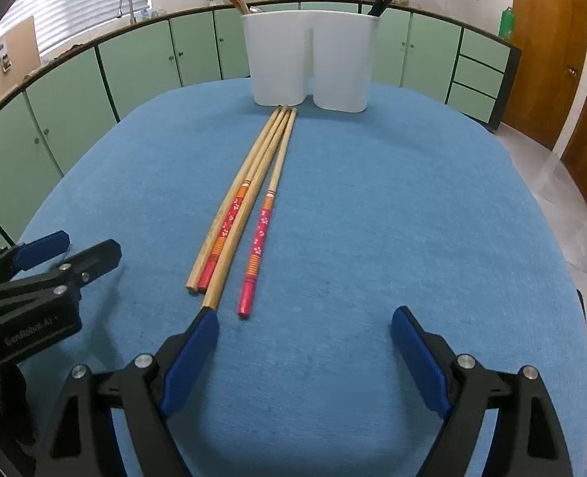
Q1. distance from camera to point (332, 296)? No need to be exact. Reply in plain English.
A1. Point (332, 296) has a depth from the camera of 13 cm.

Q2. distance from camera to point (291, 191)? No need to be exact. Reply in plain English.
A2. Point (291, 191) has a depth from the camera of 18 cm.

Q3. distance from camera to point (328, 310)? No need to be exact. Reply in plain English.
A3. Point (328, 310) has a depth from the camera of 12 cm.

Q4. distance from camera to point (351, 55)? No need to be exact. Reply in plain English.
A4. Point (351, 55) has a depth from the camera of 21 cm.

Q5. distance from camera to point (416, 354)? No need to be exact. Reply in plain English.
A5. Point (416, 354) has a depth from the camera of 8 cm.

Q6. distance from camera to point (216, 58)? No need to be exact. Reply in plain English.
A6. Point (216, 58) has a depth from the camera of 146 cm.

